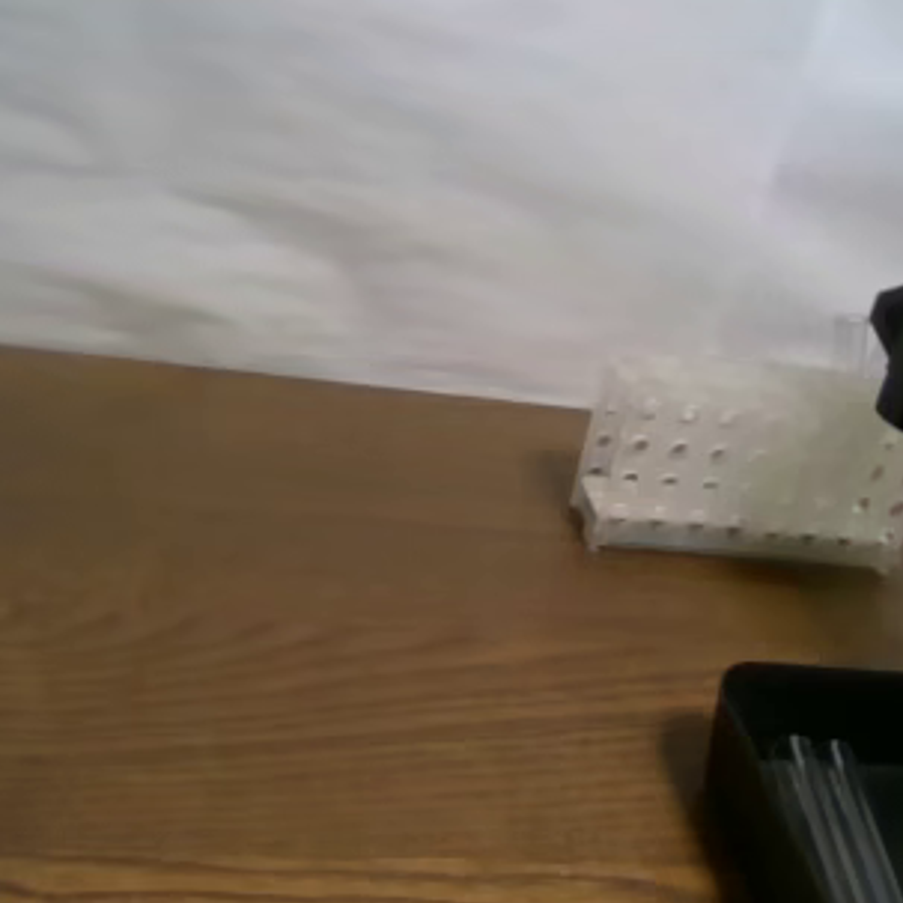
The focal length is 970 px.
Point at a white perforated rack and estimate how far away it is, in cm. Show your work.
Pixel: (746, 463)
Opposite edges: (751, 557), (767, 364)
Span in the image = √((767 − 751)² + (557 − 364)²) = 194 px
Actual span ≈ 10.2 cm
Depth = focal length × actual span / span in the image = 970 × 10.2 / 194 = 51.0 cm
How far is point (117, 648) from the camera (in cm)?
38.3
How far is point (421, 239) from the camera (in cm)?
60.0
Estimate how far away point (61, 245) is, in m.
0.579
